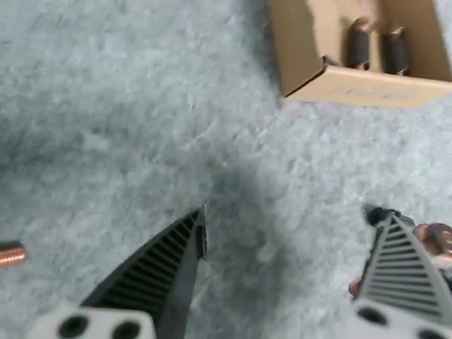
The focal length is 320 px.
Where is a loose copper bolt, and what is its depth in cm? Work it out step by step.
Position in the image: (10, 253)
Edges: (13, 241), (13, 265)
Apparent span = 265 - 241 = 24 px
Physical span: about 1.3 cm
Distance from the camera = focal length * physical span / apparent span = 320 * 1.3 / 24 = 17.3 cm
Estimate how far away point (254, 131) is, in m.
0.24
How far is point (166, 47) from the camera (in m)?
0.23
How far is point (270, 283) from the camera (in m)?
0.22
